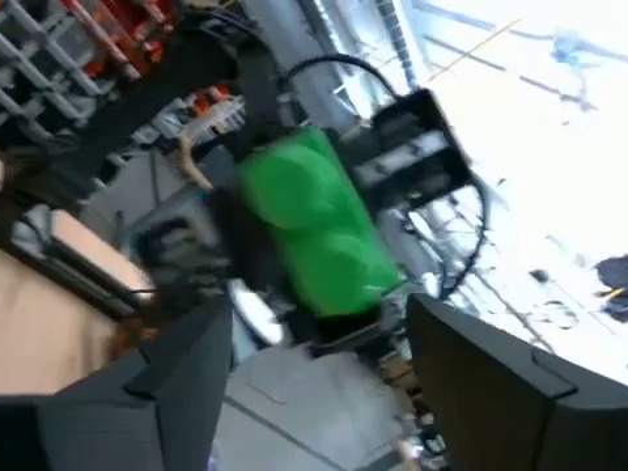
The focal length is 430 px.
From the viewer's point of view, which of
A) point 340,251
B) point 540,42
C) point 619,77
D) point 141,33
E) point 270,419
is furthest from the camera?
point 540,42

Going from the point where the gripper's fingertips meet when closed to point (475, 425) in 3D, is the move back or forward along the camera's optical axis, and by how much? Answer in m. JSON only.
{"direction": "back", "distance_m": 0.031}

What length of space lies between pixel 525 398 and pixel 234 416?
2.701 metres

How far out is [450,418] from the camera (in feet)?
0.282

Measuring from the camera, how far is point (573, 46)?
3.193m

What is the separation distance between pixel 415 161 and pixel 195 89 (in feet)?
1.218

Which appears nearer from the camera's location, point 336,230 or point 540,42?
point 336,230

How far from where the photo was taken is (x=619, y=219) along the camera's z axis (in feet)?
12.003

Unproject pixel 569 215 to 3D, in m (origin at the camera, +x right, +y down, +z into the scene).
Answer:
(2.333, -0.185, 4.069)

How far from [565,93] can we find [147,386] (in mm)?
4117

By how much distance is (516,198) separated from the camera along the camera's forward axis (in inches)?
176.62

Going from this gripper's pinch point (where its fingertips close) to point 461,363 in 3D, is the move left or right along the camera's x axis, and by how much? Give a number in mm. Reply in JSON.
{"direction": "right", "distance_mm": 27}

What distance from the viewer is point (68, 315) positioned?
1.904 ft

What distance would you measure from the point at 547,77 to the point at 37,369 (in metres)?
4.035

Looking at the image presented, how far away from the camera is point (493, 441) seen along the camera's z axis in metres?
0.073

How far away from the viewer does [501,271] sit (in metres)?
4.856

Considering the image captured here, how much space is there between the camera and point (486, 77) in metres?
4.048

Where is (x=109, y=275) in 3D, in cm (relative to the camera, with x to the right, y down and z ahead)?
(-35.3, 6.9, 69.7)

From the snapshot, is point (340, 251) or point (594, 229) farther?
point (594, 229)

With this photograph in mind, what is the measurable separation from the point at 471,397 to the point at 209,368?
49mm

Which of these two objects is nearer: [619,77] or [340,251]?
[340,251]

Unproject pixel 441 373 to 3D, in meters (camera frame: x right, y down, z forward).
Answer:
(0.026, 0.029, 0.089)

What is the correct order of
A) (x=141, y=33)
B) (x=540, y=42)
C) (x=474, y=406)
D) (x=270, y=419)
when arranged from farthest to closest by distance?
(x=540, y=42), (x=270, y=419), (x=141, y=33), (x=474, y=406)

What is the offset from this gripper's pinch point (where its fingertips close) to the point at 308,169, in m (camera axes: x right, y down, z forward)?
(-0.003, -0.042, 0.038)

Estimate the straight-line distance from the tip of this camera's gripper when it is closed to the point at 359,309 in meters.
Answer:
0.043

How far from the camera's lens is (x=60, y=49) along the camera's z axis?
171.7cm

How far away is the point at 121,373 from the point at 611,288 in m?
4.753
